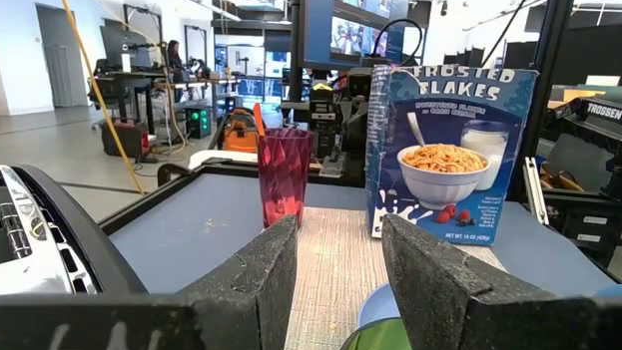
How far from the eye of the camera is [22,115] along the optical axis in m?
5.38

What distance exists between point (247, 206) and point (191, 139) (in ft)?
14.02

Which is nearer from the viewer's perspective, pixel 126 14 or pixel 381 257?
pixel 381 257

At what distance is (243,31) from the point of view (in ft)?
16.82

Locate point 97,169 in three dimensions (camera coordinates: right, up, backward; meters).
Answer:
(-2.200, 0.061, -3.309)

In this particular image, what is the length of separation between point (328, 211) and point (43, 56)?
684.3cm

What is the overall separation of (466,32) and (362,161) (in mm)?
4839

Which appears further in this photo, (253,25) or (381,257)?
(253,25)

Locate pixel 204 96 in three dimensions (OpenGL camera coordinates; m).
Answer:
(-1.643, 1.212, -4.974)

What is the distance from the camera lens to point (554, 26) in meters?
0.64

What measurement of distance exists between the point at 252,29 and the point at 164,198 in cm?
509.9

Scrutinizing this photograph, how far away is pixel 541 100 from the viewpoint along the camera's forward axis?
67.7 cm

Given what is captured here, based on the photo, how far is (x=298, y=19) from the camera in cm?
98.6

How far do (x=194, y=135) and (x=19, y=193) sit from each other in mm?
4669

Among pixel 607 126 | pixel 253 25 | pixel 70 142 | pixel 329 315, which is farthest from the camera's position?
pixel 253 25

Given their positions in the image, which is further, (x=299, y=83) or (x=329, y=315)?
(x=299, y=83)

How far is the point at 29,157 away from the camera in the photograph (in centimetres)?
356.6

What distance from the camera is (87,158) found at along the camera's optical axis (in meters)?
3.66

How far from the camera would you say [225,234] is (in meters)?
0.51

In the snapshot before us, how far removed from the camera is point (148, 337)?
0.04 m

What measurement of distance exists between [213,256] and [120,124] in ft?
12.63

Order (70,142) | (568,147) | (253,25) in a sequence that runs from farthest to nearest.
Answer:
(253,25) → (70,142) → (568,147)

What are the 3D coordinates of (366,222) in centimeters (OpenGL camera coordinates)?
(9.8, -8.4, -56.4)
